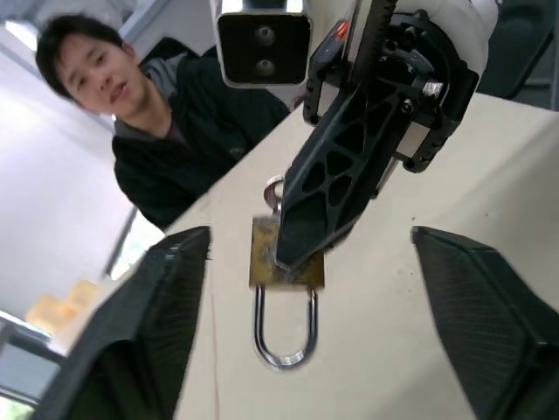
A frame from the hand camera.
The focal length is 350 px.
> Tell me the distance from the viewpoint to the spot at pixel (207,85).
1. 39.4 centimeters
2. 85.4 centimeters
2. 85.4 centimeters
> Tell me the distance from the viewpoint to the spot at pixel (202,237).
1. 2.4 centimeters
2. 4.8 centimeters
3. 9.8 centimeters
3. 9.8 centimeters
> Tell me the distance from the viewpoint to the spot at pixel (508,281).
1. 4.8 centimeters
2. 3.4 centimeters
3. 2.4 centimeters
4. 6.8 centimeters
4. 6.8 centimeters
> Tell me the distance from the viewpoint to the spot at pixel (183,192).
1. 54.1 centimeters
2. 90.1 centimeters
2. 90.1 centimeters
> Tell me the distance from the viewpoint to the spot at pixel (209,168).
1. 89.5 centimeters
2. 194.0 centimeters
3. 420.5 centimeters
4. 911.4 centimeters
1. 89.5 centimeters
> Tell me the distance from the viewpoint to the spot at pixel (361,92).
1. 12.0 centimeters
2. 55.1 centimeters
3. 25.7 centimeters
1. 12.0 centimeters
